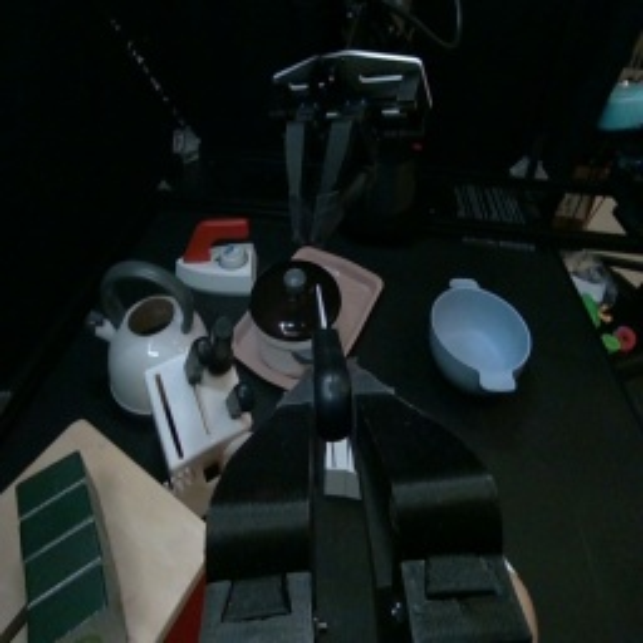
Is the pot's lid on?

Yes, it's on.

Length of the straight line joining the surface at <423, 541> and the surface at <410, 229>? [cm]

57.7 cm

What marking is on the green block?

It has pale lines running across it, dividing it into sections.

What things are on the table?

Kettle, toaster, toy iron, lidded pot, tray, bowl, wooden board, green block

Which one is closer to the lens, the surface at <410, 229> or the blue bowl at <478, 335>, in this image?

The blue bowl at <478, 335>

